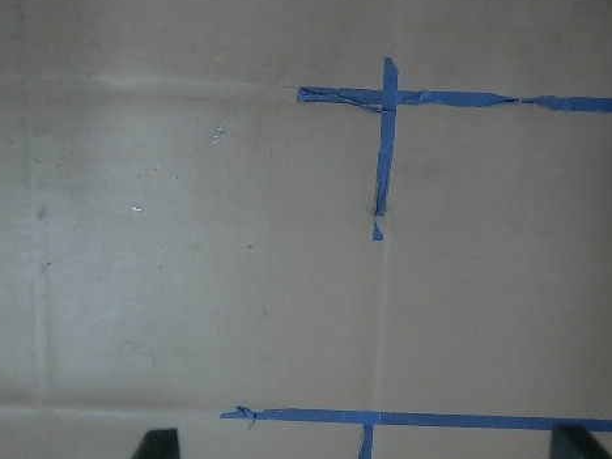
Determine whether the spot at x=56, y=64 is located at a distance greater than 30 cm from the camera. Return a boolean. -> true
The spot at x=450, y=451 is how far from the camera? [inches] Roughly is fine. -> It's about 19 in away.
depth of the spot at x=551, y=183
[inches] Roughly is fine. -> It's roughly 17 in from the lens.
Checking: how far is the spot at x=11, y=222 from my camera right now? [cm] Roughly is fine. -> 44 cm.
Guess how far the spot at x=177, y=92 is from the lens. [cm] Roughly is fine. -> Around 42 cm.
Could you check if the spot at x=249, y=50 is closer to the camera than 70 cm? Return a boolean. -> true
